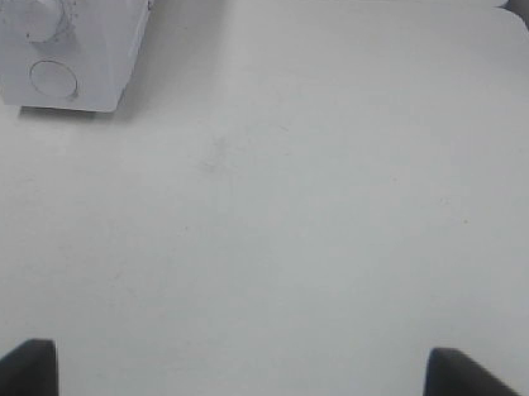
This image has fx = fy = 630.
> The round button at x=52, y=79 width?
Around 3.6 centimetres.
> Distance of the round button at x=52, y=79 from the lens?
Around 49.6 centimetres.
